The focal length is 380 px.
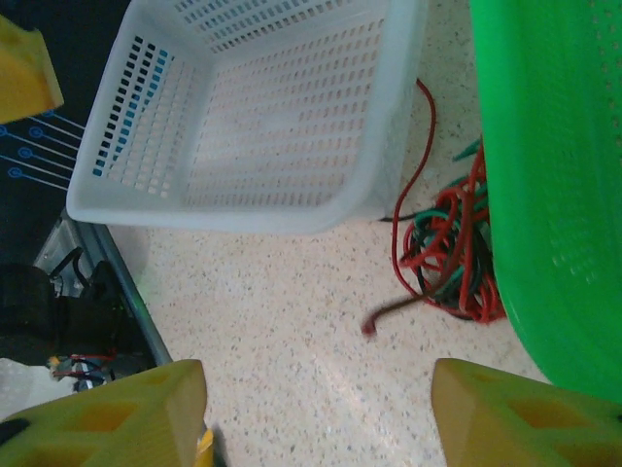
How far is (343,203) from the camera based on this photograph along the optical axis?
0.17 m

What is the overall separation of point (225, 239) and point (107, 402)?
313 mm

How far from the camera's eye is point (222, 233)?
1.270ft

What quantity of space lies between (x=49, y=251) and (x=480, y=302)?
70.1 cm

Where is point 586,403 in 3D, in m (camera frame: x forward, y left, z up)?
(0.068, -0.049, -0.030)

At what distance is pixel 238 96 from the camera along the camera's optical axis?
42.0 cm

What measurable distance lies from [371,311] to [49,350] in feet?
1.04

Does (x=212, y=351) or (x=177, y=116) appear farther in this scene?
(x=177, y=116)

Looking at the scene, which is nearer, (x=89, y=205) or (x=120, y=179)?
(x=89, y=205)

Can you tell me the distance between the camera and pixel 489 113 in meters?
0.15

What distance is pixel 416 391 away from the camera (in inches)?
9.35

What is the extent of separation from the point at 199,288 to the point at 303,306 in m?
0.14

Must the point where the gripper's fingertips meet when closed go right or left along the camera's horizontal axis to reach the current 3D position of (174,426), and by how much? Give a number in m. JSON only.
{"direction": "left", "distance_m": 0.029}

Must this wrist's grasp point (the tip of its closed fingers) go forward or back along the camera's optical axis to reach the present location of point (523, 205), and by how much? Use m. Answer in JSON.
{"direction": "forward", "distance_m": 0.047}

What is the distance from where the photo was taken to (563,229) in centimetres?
15.4

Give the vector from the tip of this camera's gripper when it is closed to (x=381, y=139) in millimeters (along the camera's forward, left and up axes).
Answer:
(81, -30, 79)

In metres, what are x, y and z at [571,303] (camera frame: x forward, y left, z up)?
(0.132, -0.091, -0.023)

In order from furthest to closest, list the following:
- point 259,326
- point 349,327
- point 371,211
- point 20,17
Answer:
point 20,17 > point 259,326 > point 349,327 > point 371,211

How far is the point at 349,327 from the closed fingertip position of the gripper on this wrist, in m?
0.19

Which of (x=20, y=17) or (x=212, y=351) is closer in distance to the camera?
(x=212, y=351)

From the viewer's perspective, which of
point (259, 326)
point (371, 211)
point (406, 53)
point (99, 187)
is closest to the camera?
point (406, 53)

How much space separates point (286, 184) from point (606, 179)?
0.757 ft

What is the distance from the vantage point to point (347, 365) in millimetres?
269

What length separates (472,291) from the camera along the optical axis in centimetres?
19.8

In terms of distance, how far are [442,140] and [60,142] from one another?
59.6 centimetres

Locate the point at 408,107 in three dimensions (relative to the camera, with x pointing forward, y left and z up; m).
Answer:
(0.272, -0.069, 0.093)

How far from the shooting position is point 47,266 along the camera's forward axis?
2.082 feet
